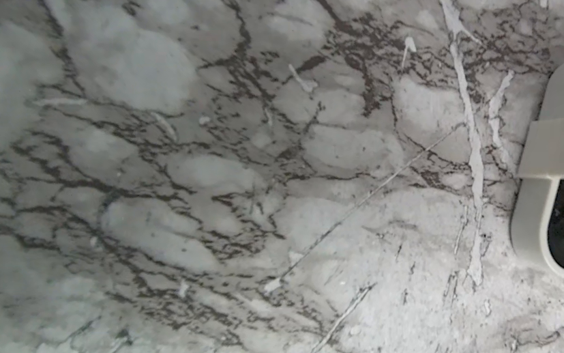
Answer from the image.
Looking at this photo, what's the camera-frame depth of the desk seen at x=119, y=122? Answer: 14.3 cm
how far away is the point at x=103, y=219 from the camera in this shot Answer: 14.3 cm
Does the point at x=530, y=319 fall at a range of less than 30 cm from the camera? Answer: Yes
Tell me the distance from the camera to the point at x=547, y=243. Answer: 14.0 cm
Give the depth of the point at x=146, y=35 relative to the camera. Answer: 14.3 cm
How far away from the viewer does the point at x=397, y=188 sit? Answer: 15.1 cm
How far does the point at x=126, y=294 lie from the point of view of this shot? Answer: 14.4 cm
